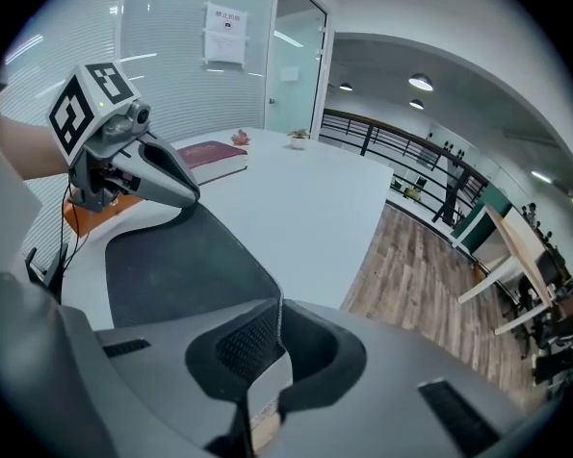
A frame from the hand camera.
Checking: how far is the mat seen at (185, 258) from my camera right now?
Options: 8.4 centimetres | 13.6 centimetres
13.6 centimetres
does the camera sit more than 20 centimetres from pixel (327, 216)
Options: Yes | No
Yes
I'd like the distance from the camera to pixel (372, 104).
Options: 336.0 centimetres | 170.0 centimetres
336.0 centimetres
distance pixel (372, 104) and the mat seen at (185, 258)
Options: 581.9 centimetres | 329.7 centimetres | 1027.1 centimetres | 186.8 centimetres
581.9 centimetres
